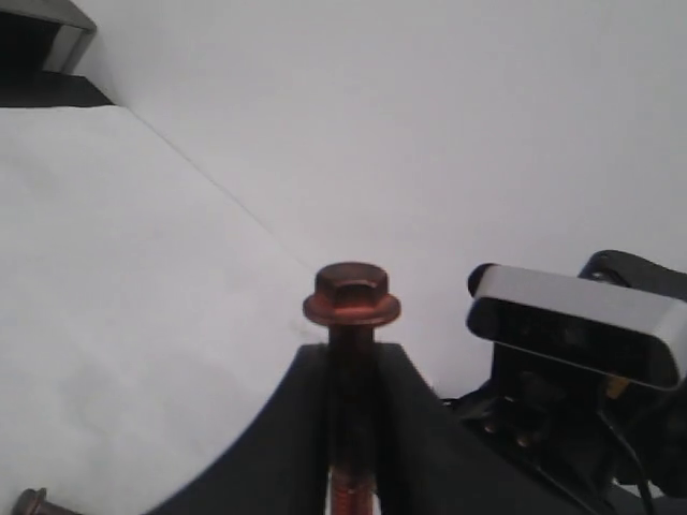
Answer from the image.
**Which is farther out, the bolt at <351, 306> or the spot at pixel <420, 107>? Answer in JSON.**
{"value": "spot at pixel <420, 107>"}

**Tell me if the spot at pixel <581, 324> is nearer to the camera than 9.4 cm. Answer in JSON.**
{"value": false}

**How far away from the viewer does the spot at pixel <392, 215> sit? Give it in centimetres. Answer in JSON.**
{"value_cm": 63.4}

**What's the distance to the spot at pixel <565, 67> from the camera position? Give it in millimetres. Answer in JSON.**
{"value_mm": 526}

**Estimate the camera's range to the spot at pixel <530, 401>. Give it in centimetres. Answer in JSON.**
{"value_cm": 21.9}

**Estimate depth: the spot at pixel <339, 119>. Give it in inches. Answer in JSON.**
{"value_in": 24.3}

